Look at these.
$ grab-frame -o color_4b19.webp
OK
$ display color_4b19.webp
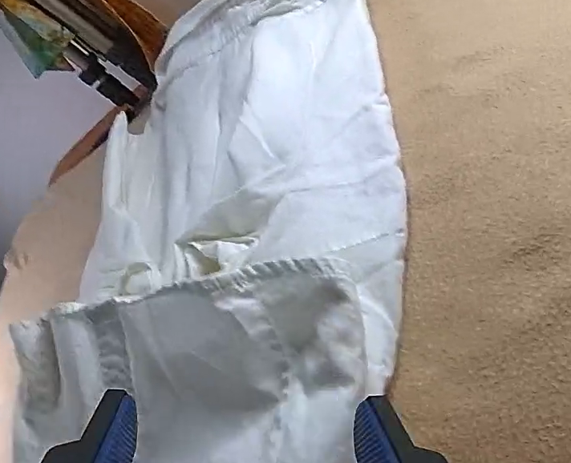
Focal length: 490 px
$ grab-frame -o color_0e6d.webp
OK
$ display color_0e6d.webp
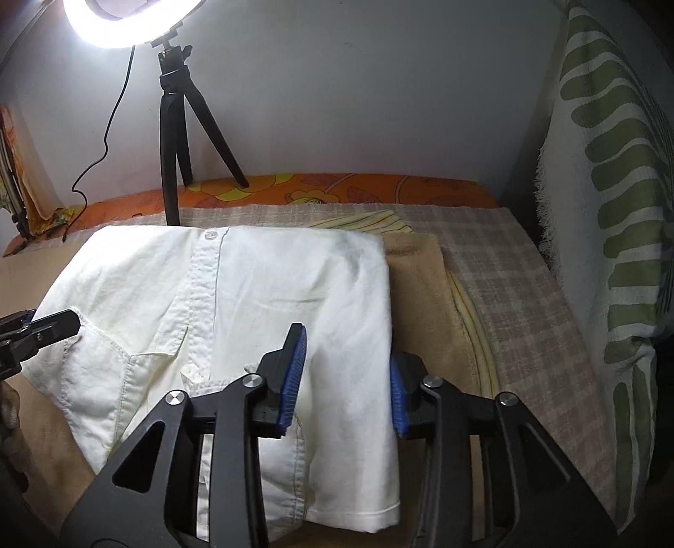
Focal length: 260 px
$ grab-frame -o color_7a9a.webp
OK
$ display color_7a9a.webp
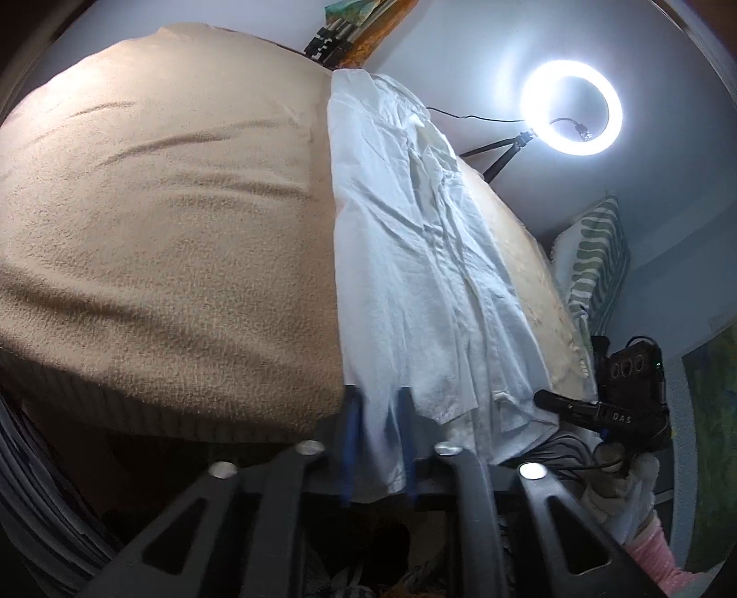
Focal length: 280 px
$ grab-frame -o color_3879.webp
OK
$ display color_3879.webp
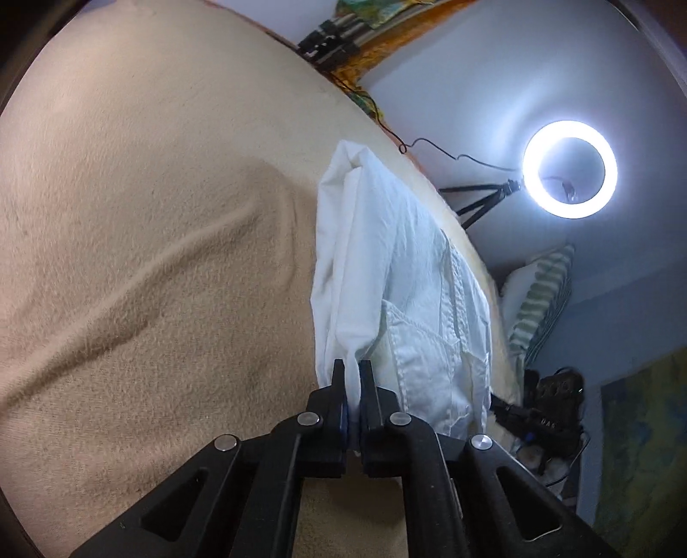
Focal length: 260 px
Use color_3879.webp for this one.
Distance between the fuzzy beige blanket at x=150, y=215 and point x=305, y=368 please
0.097 m
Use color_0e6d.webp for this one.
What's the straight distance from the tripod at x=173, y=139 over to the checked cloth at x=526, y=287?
0.383 m
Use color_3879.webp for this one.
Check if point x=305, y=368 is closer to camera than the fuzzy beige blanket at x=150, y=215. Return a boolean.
false
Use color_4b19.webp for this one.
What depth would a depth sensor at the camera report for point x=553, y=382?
0.136 m
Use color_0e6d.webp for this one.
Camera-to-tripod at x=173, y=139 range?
0.190 m
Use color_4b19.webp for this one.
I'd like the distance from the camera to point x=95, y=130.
0.621 m
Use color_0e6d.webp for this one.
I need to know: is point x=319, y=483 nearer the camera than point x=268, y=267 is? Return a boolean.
true
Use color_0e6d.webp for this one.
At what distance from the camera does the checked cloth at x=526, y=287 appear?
0.213 m
